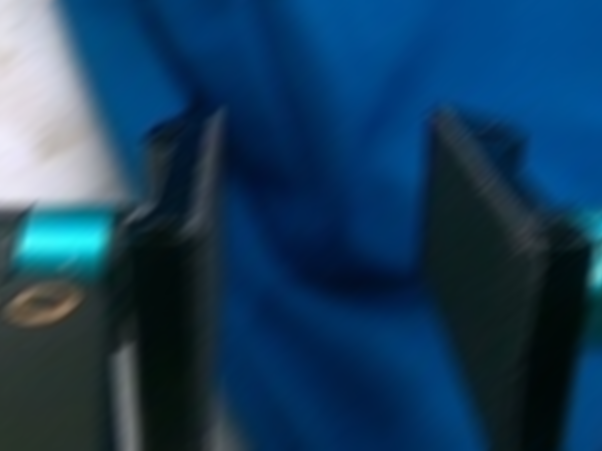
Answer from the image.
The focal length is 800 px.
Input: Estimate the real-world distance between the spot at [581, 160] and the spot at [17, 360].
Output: Just about 4.0 in.
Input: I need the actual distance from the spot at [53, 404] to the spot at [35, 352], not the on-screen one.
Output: approx 0.3 in
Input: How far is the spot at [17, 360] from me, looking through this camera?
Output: Somewhere near 2.5 in.
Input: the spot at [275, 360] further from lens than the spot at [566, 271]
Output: Yes.
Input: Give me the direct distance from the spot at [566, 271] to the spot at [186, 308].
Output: My estimate is 1.4 in.
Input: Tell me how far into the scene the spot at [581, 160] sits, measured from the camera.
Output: 5.3 in, roughly.
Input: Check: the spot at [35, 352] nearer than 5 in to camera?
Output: Yes.
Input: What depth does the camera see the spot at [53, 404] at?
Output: It's roughly 2.3 in from the lens.
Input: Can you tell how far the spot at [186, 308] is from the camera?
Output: About 2.9 in.
